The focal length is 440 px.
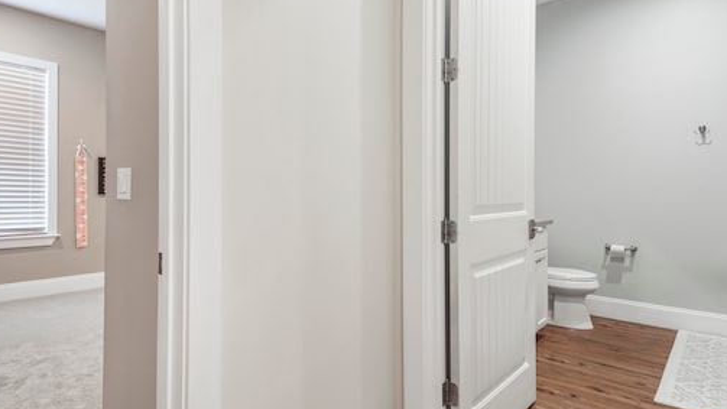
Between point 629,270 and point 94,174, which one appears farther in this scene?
point 94,174

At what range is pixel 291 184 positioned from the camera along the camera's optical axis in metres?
1.32

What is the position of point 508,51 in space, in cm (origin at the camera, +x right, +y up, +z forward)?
(65, 70, 204)

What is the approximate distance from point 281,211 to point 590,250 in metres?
3.55

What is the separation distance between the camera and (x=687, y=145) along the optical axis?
11.9 ft

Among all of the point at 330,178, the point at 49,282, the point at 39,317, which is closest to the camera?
the point at 330,178

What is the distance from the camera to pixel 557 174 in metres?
4.21

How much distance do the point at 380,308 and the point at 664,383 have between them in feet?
6.51

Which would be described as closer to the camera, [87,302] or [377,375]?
[377,375]

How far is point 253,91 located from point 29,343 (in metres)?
3.13

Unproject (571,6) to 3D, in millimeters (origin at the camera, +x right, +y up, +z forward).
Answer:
(1858, 1786, 4061)

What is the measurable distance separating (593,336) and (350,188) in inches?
110

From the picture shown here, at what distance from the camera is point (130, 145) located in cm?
147

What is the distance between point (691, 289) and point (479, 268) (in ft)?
9.07

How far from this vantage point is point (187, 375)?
3.41 ft

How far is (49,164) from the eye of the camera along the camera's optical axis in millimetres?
4398

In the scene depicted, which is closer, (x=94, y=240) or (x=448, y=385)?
(x=448, y=385)

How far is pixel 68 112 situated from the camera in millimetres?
4526

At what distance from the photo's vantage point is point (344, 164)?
152cm

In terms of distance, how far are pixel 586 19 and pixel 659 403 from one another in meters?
3.14

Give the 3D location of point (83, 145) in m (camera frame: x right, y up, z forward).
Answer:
(-3.15, 0.67, 4.63)

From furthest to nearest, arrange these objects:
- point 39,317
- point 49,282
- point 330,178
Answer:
point 49,282 > point 39,317 > point 330,178

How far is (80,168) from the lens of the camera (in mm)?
4589
